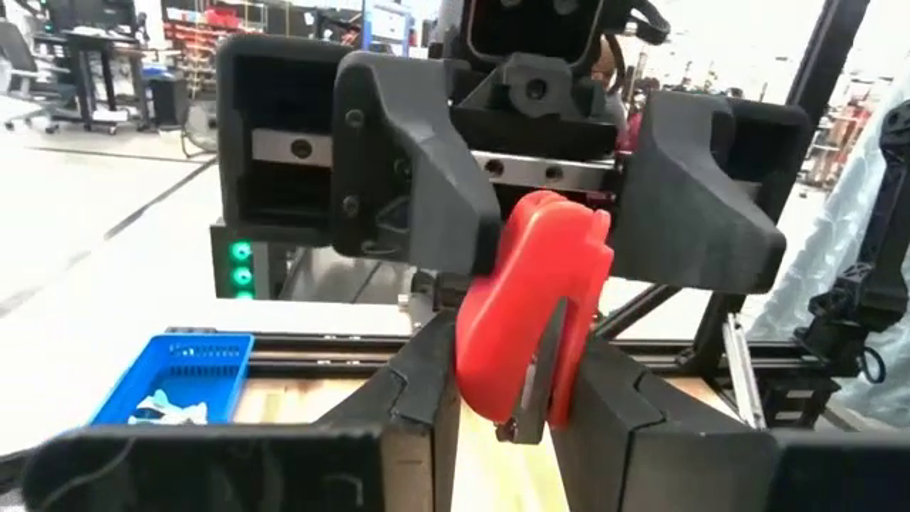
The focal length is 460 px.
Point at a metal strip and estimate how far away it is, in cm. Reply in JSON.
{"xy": [529, 387], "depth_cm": 7.9}
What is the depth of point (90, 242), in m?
2.570
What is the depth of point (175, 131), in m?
4.924
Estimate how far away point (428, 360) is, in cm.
7.9
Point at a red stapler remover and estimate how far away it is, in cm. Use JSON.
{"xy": [538, 307], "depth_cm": 7.6}
